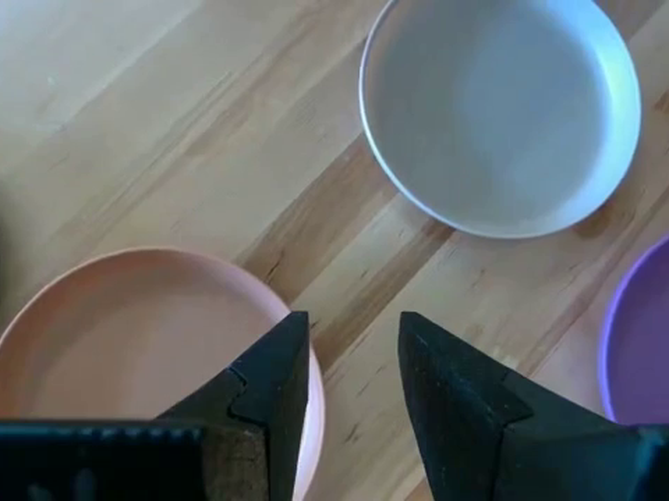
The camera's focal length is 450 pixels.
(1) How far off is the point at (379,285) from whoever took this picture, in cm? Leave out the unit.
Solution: 29
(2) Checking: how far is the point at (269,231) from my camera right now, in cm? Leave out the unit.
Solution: 28
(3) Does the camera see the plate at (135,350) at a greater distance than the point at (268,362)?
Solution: yes
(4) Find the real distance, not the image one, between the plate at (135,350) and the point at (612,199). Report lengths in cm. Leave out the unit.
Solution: 33
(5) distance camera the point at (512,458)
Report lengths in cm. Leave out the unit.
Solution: 6
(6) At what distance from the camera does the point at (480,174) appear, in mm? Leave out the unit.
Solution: 302
